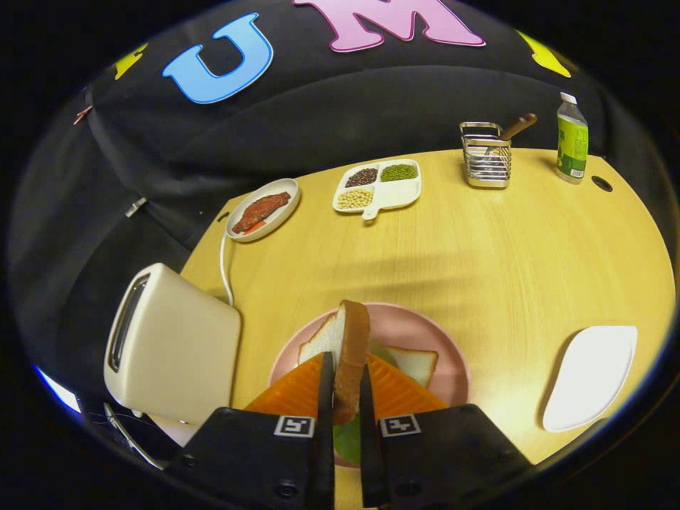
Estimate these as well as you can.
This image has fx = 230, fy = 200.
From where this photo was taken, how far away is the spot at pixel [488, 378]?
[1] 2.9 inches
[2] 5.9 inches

2

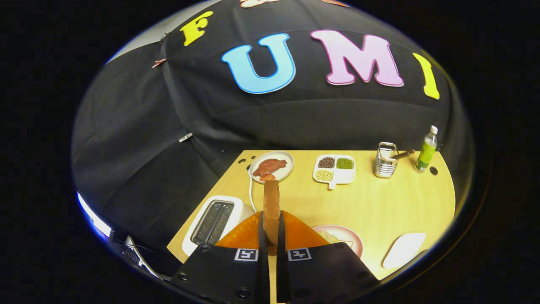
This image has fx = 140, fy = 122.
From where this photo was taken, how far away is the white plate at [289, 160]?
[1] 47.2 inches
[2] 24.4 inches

2

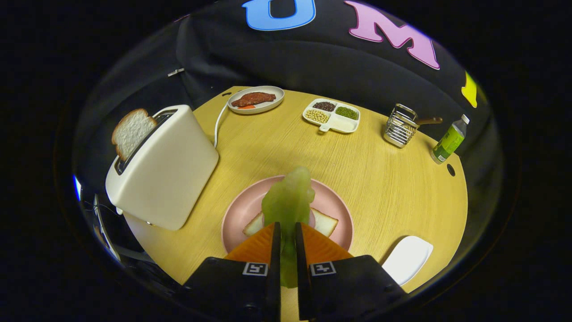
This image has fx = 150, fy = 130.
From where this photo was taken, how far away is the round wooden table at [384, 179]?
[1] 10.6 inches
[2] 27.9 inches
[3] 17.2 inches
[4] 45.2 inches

1

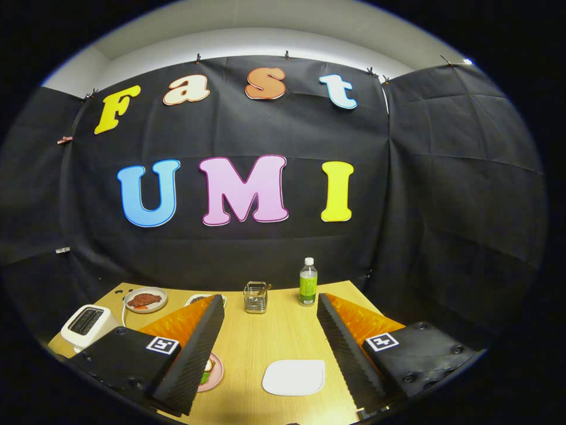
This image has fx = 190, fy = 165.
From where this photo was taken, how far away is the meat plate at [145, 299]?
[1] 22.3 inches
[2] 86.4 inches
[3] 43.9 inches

1

